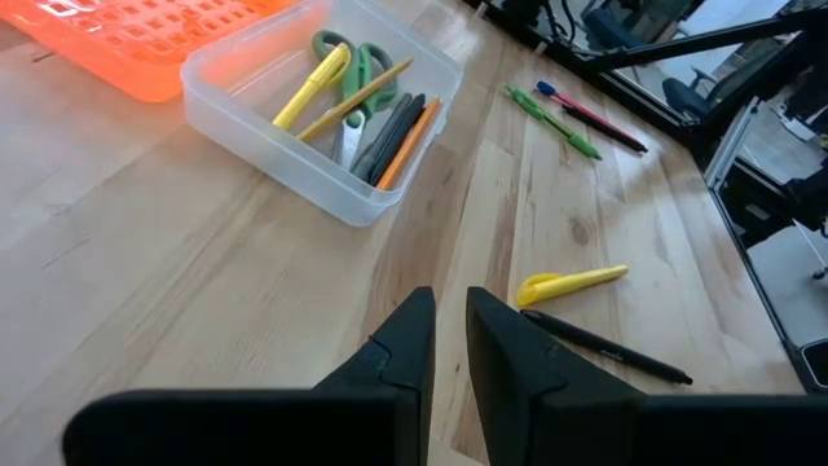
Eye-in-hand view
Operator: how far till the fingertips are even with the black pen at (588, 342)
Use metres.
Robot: Estimated 0.141 metres.
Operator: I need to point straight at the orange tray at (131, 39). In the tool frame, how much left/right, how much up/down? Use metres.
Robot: You'd move 0.184 metres left and 0.082 metres up.
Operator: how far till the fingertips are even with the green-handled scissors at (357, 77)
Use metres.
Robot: Estimated 0.255 metres.
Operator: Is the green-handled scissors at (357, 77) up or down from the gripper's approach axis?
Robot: You'd move up.
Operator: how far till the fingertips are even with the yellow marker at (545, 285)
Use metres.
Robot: Estimated 0.160 metres.
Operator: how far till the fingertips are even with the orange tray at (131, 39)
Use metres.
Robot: Estimated 0.181 metres.
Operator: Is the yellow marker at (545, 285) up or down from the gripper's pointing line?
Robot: Shift down.
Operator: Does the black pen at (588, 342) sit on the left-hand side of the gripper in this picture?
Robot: no
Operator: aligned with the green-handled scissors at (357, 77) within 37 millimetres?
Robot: no
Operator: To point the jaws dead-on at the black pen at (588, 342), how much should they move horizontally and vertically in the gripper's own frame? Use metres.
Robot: The gripper should go 0.103 metres right and 0.105 metres down.
